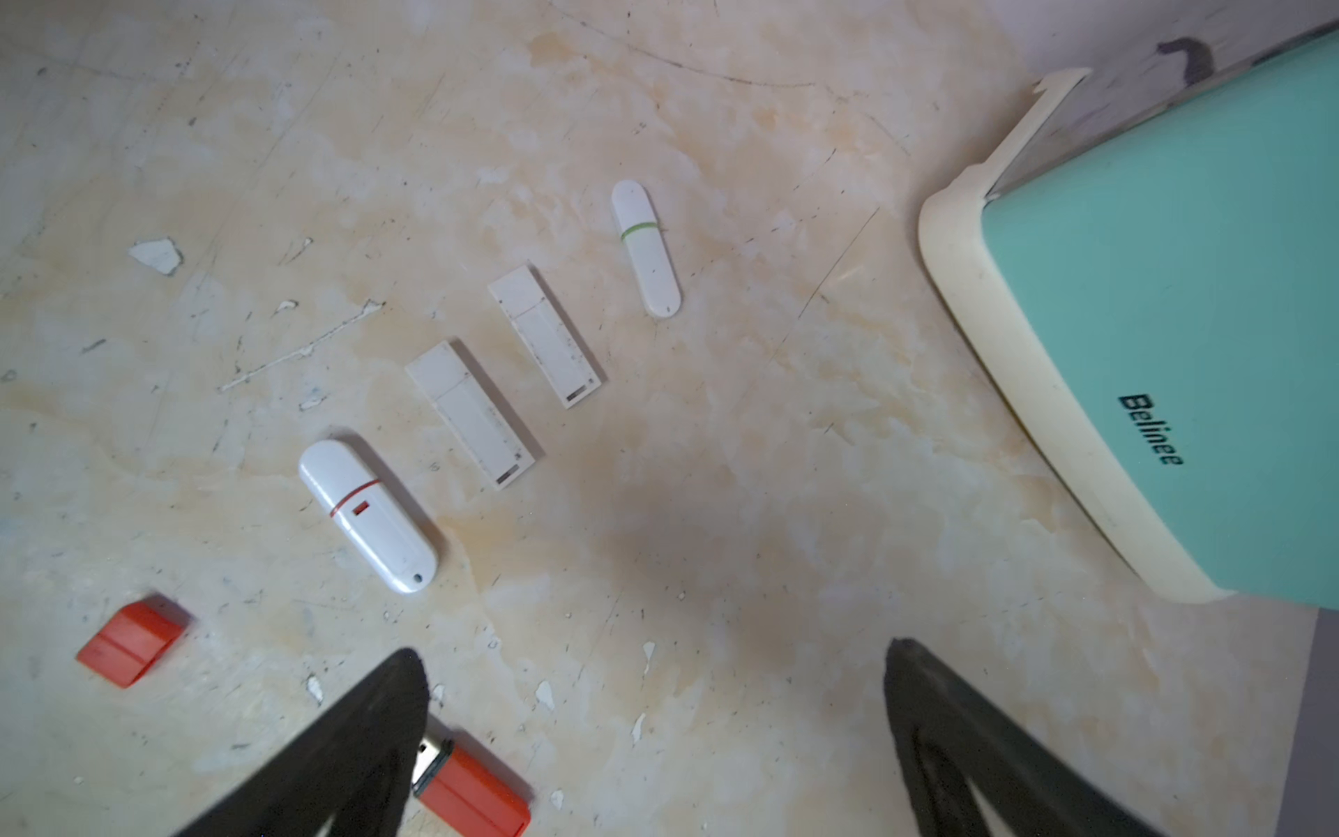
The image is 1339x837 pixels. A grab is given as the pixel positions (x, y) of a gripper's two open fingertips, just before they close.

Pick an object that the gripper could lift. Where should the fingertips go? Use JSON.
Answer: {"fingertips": [[604, 264], [680, 243]]}

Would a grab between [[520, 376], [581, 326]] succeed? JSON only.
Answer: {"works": true}

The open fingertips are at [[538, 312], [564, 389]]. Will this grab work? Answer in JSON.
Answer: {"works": false, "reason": "too_narrow"}

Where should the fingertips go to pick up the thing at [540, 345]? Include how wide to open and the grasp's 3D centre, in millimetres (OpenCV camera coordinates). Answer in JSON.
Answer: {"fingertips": [[504, 367], [583, 315]], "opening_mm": 40, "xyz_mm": [-45, -24, 196]}

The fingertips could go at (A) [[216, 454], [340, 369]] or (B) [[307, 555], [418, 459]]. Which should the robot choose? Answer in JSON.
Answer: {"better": "B", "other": "misses"}

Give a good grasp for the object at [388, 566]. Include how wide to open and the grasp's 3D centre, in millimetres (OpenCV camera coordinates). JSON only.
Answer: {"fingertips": [[318, 559], [422, 474]], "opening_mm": 41, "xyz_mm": [-101, 38, 169]}

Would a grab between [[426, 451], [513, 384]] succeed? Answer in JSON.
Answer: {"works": true}

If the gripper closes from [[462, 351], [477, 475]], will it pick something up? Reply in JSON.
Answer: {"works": false, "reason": "too_narrow"}

